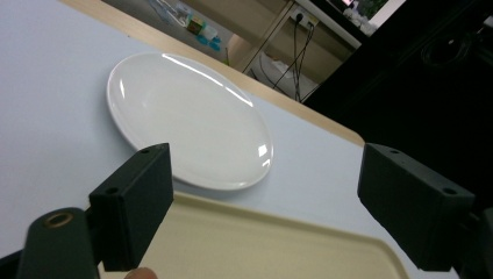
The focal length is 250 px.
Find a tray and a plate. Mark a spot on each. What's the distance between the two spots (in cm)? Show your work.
Tray: pixel (220, 241), depth ≈ 21.8 cm
Plate: pixel (177, 105), depth ≈ 29.8 cm
Offset in the image plane ≈ 14.2 cm
Depth offset = 29.8 − 21.8 = 8.0 cm
Distance = √(offset in the image plane² + depth offset²) = √(14.2² + 8.0²) = 16.3 cm
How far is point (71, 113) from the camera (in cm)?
21.5
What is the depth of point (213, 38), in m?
2.01
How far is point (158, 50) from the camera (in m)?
0.35
